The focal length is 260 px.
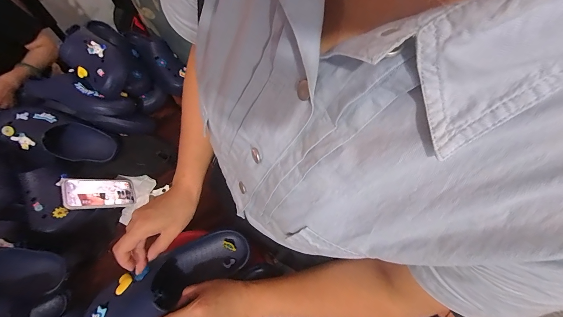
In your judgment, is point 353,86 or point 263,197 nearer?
point 353,86

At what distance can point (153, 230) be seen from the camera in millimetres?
370

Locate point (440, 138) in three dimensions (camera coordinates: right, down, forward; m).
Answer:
(0.083, -0.011, 0.136)

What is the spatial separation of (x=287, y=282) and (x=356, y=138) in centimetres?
28.9

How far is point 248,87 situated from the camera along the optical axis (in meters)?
0.22

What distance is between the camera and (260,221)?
324 mm

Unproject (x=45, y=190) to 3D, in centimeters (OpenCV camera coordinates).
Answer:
(-57.7, 7.9, 63.5)

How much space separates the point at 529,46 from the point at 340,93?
3.48 inches

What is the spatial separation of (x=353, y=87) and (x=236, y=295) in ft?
1.17

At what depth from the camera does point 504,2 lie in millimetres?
96

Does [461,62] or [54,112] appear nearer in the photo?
[461,62]

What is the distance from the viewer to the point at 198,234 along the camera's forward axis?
0.47 metres

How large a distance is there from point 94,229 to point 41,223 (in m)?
0.13

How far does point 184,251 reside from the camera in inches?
18.11

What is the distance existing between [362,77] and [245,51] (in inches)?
4.10

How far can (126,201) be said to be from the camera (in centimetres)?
74.7

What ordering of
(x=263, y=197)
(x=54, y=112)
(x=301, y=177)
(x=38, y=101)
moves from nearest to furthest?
(x=301, y=177) < (x=263, y=197) < (x=54, y=112) < (x=38, y=101)

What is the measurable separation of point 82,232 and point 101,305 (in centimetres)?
38.6

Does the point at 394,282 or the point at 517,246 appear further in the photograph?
the point at 394,282

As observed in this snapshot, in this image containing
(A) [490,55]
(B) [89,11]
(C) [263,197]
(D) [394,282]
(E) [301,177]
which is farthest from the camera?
(B) [89,11]

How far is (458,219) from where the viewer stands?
6.27 inches

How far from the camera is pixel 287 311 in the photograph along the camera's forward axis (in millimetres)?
364

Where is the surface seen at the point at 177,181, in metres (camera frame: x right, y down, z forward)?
(-0.166, 0.037, 0.413)
